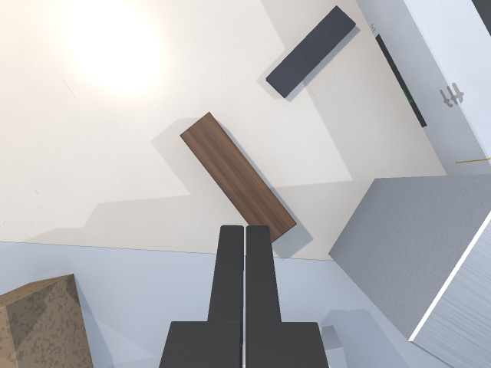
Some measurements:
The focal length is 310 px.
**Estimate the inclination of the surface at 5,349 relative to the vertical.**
~90°

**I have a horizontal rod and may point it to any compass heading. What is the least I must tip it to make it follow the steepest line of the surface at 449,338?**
~0°

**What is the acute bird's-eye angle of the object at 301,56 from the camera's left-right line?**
~45°

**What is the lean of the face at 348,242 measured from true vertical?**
~0°

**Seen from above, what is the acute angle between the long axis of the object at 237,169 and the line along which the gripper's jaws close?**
~52°

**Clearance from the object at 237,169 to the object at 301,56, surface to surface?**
~0.048 m

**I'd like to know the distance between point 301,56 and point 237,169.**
~0.097 m

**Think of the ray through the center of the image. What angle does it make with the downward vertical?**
~3°

